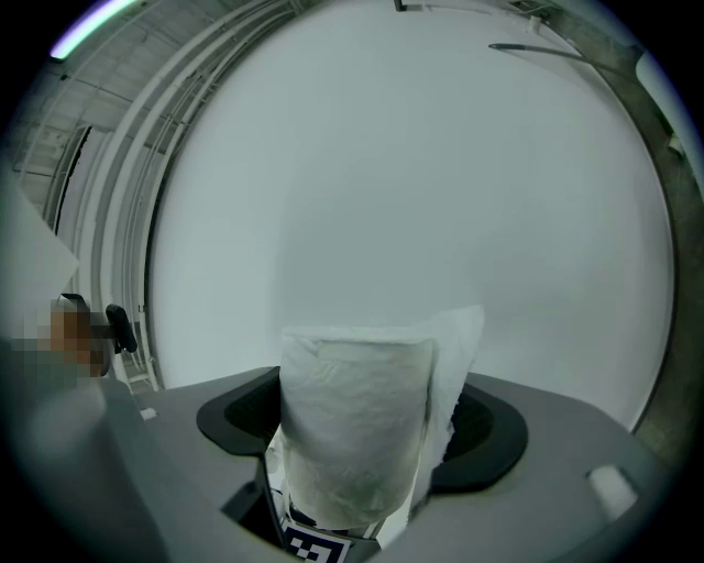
So how far away from us is the new roll at (352, 429) in this picture?

7.0 cm

need distance the new roll at (352, 429) to point (376, 430)

1.3 cm

camera to point (360, 421) distance pls

7.1 cm

What distance is point (306, 401) from the camera at?

7.6 cm

